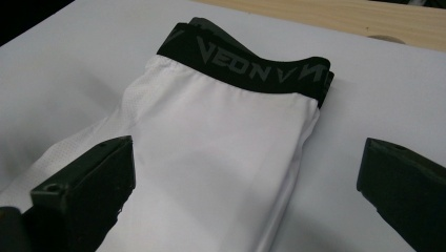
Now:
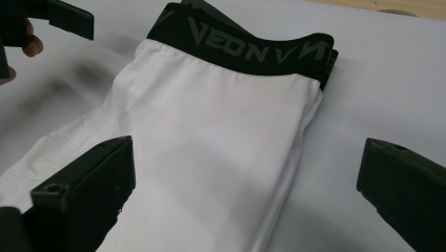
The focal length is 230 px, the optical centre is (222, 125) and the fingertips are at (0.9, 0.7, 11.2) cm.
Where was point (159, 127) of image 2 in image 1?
[166, 138]
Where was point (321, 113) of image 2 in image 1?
[318, 130]
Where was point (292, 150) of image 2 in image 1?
[292, 163]
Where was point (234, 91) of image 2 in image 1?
[238, 107]
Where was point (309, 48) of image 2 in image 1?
[308, 70]
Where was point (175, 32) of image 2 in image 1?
[184, 49]
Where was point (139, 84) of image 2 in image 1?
[148, 97]
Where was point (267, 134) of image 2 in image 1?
[269, 148]
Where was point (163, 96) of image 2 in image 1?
[171, 108]
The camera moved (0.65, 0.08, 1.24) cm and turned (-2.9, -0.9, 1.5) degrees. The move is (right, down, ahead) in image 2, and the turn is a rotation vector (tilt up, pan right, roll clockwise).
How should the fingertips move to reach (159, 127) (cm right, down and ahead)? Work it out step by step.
Match in image 1: (166, 138)
Lens distortion: small
Without the rotation = (166, 138) rotated by (2.9, 0.9, -1.5) degrees = (170, 128)
Shift in x = 170 - 159 = 11 px
Pixels from centre = 170 - 222 = -52 px
Depth = (focal length × move right - pixels from centre × move ahead) / shift = (230 × 0.65 - (-52) × 1.24) / 11 = (149.5 - (-64.48)) / 11 = 213.98 / 11 = 19.5 cm
Right of the camera = (x - centre x) × depth / focal length = (159 - 222) × 19.5 / 230 = -5.3 cm
Down from the camera = (y - centre y) × depth / focal length = (127 - 125) × 19.5 / 230 = 0.2 cm
From the fingertips = (right, down, depth) - fingertips = (-5.3, 0.2, 19.5) - (0.9, 0.7, 11.2) = (-6.2, -0.5, 8.3) cm
Would closing now pinch that exact spot? no
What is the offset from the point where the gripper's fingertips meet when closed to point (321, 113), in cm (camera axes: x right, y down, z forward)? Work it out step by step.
Match in image 1: (318, 130)
Lens distortion: small
Without the rotation = (318, 130) rotated by (2.9, 0.9, -1.5) degrees = (322, 116)
Shift in y = 116 - 113 = 3 px, too small to triangulate
Depth by eye ≈ 15.4 cm
Right of the camera = (x - centre x) × depth / focal length = (321 - 222) × 15.4 / 230 = 6.6 cm
Down from the camera = (y - centre y) × depth / focal length = (113 - 125) × 15.4 / 230 = -0.8 cm
From the fingertips = (right, down, depth) - fingertips = (6.6, -0.8, 15.4) - (0.9, 0.7, 11.2) = (5.7, -1.5, 4.2) cm
Would closing now pinch that exact spot? no
